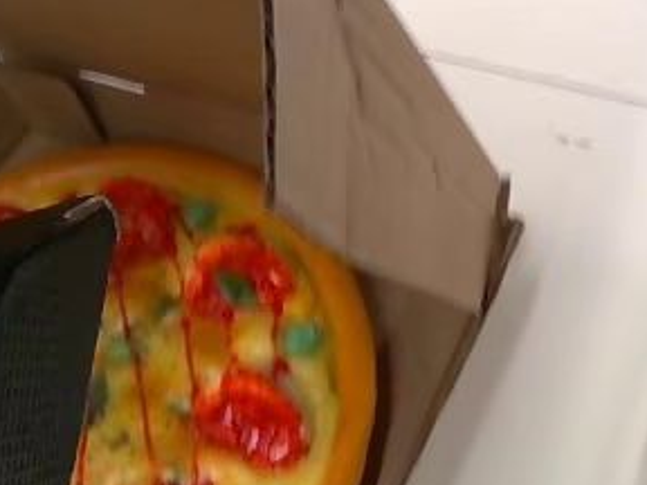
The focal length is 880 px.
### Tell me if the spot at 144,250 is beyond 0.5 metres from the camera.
No

